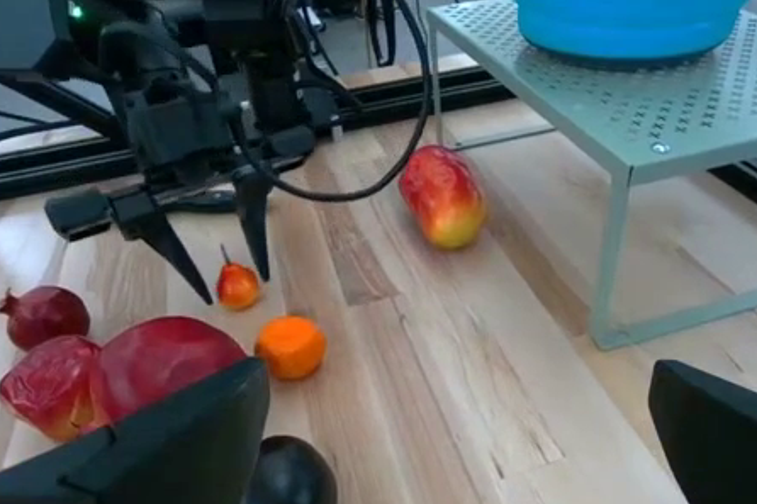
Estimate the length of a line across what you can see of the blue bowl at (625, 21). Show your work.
Physical size ≈ 13.2 cm
Opposite edges: (518, 21), (735, 21)
Size in pixels = 735 - 518 = 217 px
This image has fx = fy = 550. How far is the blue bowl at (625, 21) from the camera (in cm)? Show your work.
Depth = focal length × physical size / size in pixels = 550 × 13.2 / 217 = 33.5 cm
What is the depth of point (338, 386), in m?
0.348
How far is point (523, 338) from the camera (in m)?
0.369
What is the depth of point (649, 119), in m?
0.301
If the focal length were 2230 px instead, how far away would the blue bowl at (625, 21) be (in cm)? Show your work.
Depth = focal length × physical size / size in pixels = 2230 × 13.2 / 217 = 135.6 cm
